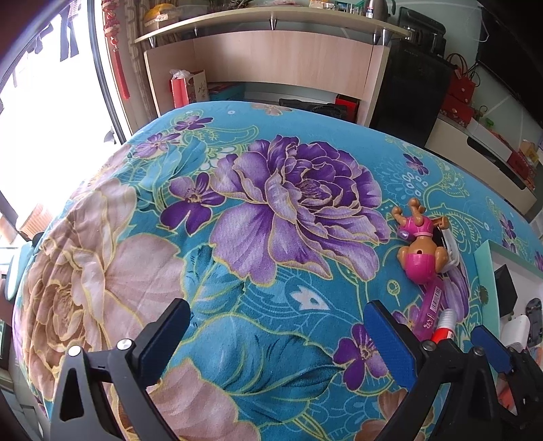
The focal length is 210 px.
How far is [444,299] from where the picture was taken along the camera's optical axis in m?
0.15

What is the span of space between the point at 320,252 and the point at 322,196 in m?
0.07

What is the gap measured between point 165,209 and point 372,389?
23.9 cm

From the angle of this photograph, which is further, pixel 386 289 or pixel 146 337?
pixel 386 289

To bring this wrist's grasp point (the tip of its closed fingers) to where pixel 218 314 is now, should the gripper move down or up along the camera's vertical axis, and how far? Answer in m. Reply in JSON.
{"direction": "down", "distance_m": 0.019}

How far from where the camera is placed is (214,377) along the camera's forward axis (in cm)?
11.2

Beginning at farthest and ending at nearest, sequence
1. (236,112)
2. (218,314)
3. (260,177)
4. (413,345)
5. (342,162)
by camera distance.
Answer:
1. (236,112)
2. (342,162)
3. (260,177)
4. (218,314)
5. (413,345)

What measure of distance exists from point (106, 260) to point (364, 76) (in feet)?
4.60

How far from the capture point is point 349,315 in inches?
5.52

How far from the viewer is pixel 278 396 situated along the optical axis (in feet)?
0.35

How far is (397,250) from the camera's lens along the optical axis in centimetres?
17.5

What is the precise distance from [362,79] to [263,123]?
1.12 metres

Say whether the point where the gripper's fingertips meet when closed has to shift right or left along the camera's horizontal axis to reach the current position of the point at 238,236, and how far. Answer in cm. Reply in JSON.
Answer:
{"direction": "left", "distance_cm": 3.1}

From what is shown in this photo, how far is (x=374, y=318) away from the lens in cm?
9.5

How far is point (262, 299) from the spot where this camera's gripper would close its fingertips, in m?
0.02

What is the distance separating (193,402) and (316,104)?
3.792 ft

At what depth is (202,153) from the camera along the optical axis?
0.24 metres

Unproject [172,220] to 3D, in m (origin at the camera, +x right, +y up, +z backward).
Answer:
(-0.099, 0.018, -0.183)

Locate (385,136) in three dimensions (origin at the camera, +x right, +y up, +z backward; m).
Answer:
(0.187, 0.176, -0.288)

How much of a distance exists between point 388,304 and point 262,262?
0.11 metres

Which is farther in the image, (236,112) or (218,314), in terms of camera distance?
(236,112)

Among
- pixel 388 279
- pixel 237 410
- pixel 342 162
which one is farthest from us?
pixel 342 162

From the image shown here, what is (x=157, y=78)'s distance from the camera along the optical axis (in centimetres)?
81.0

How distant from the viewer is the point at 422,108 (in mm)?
755

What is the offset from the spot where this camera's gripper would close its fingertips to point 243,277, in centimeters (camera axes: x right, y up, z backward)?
(-2.4, 0.6, -2.5)

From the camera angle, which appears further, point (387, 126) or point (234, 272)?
point (387, 126)

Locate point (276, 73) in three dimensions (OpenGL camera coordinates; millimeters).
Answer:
(8, 1074, -1030)
